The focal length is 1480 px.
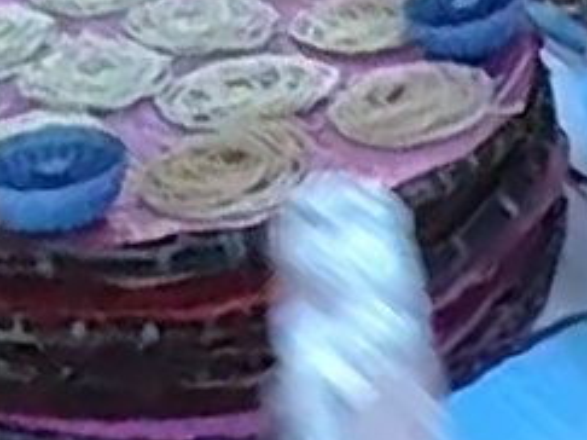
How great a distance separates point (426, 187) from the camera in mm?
609

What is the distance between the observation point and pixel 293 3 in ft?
2.52

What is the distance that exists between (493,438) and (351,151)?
13.5 centimetres

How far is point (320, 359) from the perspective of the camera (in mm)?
263

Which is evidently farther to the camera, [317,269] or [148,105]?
[148,105]

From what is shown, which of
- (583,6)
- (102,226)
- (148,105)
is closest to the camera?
(102,226)

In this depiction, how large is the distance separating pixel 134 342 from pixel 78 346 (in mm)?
24

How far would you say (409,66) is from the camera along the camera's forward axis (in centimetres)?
69.2

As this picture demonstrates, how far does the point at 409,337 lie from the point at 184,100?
1.415ft

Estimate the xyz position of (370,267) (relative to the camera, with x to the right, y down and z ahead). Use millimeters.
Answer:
(14, 9, 278)

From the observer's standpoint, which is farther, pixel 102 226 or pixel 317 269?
pixel 102 226

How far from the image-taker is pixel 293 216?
0.902 feet

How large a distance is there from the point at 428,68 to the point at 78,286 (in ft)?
0.66

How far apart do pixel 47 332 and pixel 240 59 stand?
184mm

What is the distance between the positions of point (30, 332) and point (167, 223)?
74 millimetres

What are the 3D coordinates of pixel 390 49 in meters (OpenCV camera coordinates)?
(0.047, -0.083, 0.715)

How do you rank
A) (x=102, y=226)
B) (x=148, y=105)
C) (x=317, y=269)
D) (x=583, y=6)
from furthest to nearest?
(x=583, y=6)
(x=148, y=105)
(x=102, y=226)
(x=317, y=269)

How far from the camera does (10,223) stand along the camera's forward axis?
58.3 centimetres

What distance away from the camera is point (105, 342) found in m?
0.61

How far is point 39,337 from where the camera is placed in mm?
610

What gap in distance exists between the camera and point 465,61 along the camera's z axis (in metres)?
0.69

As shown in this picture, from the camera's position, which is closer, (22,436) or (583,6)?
(22,436)

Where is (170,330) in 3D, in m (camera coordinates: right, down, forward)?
(-0.049, 0.044, 0.599)
